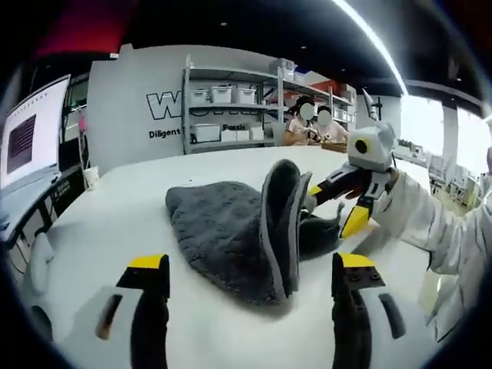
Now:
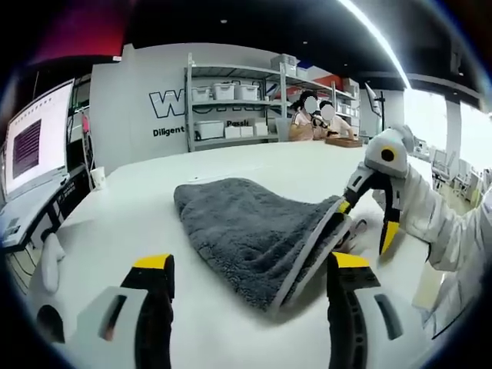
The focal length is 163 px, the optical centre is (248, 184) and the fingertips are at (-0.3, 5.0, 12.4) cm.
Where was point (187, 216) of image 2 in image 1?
[178, 219]
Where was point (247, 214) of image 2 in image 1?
[241, 218]
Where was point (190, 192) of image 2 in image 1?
[182, 195]
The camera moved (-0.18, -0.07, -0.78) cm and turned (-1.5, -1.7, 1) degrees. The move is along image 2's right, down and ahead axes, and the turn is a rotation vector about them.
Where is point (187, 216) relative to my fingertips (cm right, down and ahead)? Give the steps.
Match in image 1: (178, 219)
Lens distortion: small
Corrected for the turn = (178, 219) rotated by (1.5, 1.7, -1) degrees = (185, 215)
Shift in x = 185 - 187 = -2 px, too small to triangulate
Estimated depth ≈ 25.9 cm
Right of the camera ≈ -10.3 cm
Down from the camera ≈ 5.4 cm
From the fingertips = (right, down, depth) - fingertips = (-10.3, 5.4, 25.9) - (-0.3, 5.0, 12.4) = (-10.0, 0.4, 13.5) cm
Between the fingers? no
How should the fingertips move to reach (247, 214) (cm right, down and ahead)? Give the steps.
Match in image 1: (241, 218)
Lens distortion: small
Corrected for the turn = (241, 218) rotated by (1.5, 1.7, -1) degrees = (246, 214)
Shift in x = 246 - 247 = -1 px, too small to triangulate
Estimated depth ≈ 25.8 cm
Right of the camera = (x - centre x) * depth / focal length = (247 - 248) * 25.8 / 163 = -0.2 cm
Down from the camera = (y - centre y) * depth / focal length = (214 - 184) * 25.8 / 163 = 4.7 cm
From the fingertips = (right, down, depth) - fingertips = (-0.2, 4.7, 25.8) - (-0.3, 5.0, 12.4) = (0.1, -0.3, 13.4) cm
Between the fingers? no
